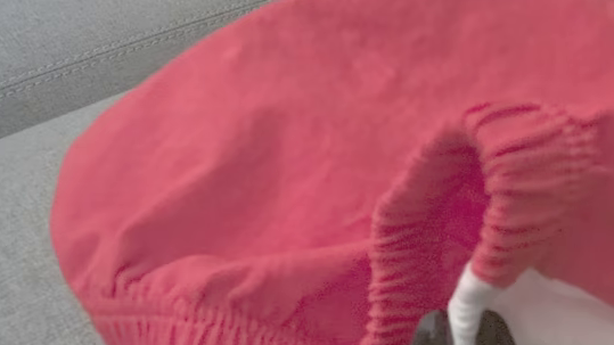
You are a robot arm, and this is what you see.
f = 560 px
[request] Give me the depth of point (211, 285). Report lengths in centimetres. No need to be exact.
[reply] 12
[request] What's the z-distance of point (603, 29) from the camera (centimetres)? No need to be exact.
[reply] 21
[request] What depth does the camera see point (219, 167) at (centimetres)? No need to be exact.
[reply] 14
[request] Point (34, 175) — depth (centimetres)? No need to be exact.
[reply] 27
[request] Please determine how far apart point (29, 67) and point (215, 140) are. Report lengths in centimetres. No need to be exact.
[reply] 37
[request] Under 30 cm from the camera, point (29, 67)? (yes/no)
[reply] no
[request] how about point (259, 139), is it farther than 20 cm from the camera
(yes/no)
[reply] no
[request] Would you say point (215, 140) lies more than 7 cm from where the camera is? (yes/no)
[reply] yes
